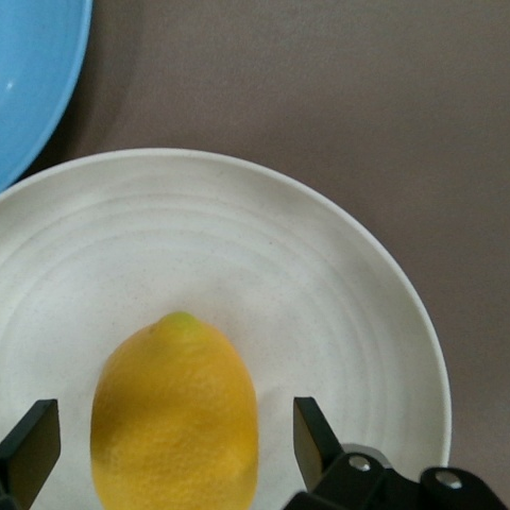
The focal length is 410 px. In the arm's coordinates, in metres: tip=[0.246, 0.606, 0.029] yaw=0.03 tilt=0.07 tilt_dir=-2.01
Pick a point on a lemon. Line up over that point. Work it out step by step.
Lemon: pixel (176, 420)
Where the gripper would land: (176, 406)
Gap right in the image ~ 0.003 m
Gap up in the image ~ 0.014 m, after correcting for the viewing angle (in raw pixels, the point is below the landing spot)
Image right, in the arm's axes = (cos(yaw), sin(yaw)) = (cos(0.03), sin(0.03)) = (1.000, 0.030)
Image up, in the arm's axes = (-sin(yaw), cos(yaw)) = (-0.030, 1.000)
Move = gap right * image right + gap up * image up = 0.003 * (1.000, 0.030) + 0.014 * (-0.030, 1.000) = (0.003, 0.014) m
Target = tip + move = (0.246, 0.606) + (0.003, 0.014) = (0.249, 0.620) m
Length of the move = sqrt(0.003**2 + 0.014**2) = 0.014 m
Lined up before moving (within 0.02 m)? 0.014 < 0.02, so yes
